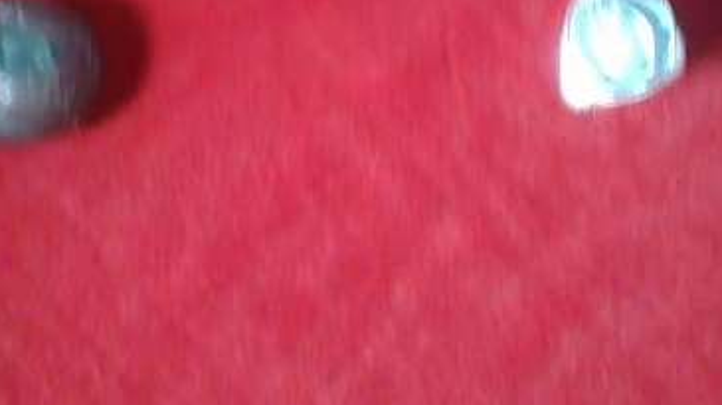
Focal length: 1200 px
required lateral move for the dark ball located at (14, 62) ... left
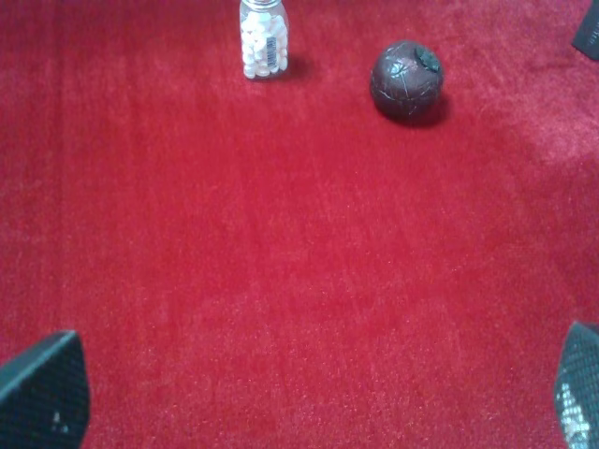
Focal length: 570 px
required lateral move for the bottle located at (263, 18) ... left
